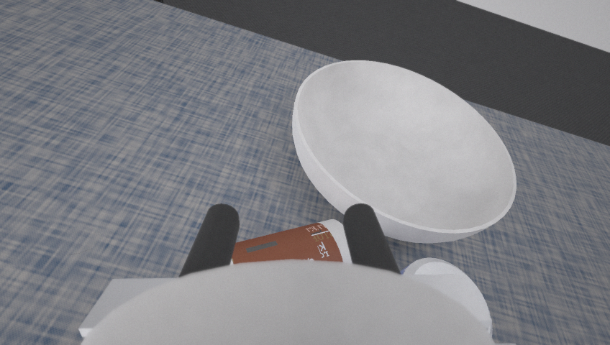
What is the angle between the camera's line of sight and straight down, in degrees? 40 degrees
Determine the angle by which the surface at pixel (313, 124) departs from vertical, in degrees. 48 degrees
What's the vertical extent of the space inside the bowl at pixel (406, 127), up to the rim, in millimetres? 76 millimetres
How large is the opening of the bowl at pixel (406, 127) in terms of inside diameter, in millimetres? 245 millimetres
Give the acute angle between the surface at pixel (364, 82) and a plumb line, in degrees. 19 degrees
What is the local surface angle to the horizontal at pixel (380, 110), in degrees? 40 degrees
